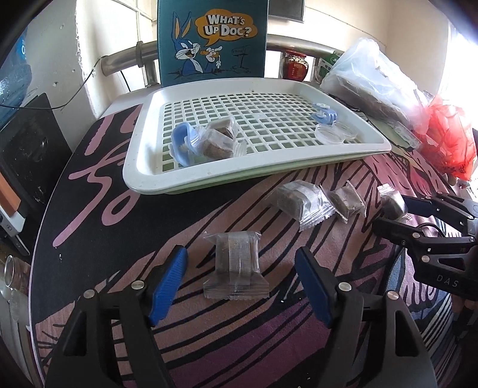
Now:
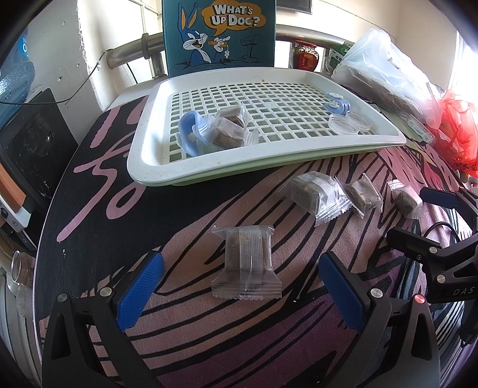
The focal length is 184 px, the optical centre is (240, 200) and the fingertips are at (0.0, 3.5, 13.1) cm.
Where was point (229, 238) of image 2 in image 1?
[219, 243]
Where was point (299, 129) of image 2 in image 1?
[286, 140]
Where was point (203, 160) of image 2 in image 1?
[195, 170]
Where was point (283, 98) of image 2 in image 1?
[272, 109]
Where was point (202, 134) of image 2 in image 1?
[193, 145]
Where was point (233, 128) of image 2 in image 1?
[223, 139]
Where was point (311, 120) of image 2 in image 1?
[298, 130]
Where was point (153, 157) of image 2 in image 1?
[147, 166]
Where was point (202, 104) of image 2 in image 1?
[193, 114]
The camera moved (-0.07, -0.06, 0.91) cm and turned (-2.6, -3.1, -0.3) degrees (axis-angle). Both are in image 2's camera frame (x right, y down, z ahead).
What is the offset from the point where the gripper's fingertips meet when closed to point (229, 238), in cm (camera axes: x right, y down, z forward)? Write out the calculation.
Match in image 1: (219, 243)
Lens distortion: small
Corrected for the turn = (219, 243) rotated by (2.6, 3.1, 0.3) degrees = (229, 234)
Disparity in y = 234 - 238 = -4 px, too small to triangulate
Depth ≈ 11.0 cm
Right of the camera = (x - centre x) × depth / focal length = (229 - 240) × 11.0 / 184 = -0.7 cm
Down from the camera = (y - centre y) × depth / focal length = (238 - 200) × 11.0 / 184 = 2.3 cm
Offset = (right, down, depth) - fingertips = (-0.7, 2.3, 11.0) - (0.0, 3.5, 13.1) = (-0.7, -1.2, -2.1) cm
Between the fingers? maybe
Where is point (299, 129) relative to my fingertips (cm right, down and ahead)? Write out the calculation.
Match in image 1: (286, 140)
Lens distortion: small
Corrected for the turn = (286, 140) rotated by (2.6, 3.1, 0.3) degrees = (298, 130)
Disparity in x = 298 - 299 = -1 px, too small to triangulate
Depth ≈ 18.2 cm
Right of the camera ≈ 6.4 cm
Down from the camera ≈ -7.7 cm
Offset = (right, down, depth) - fingertips = (6.4, -7.7, 18.2) - (0.0, 3.5, 13.1) = (6.4, -11.2, 5.1) cm
Between the fingers? no
